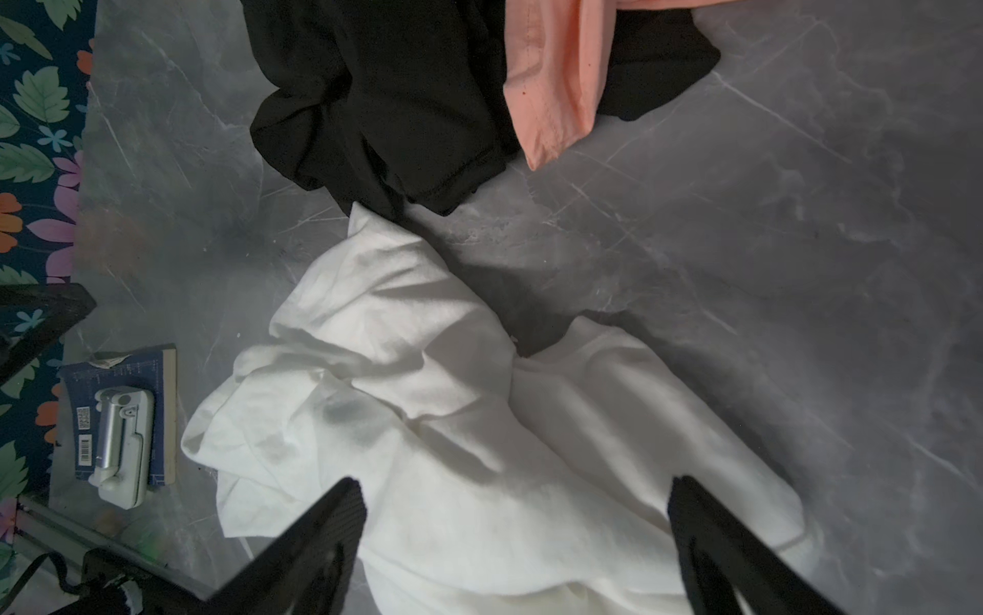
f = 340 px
up or down in the cam view to aim at the black garment located at (x=384, y=120)
Answer: up
Where's the black garment located at (x=384, y=120) relative to the claw, left or right?
Answer: left
What is the fingertip distance to the white cloth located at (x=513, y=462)? Measure in cm.
Answer: 4.4
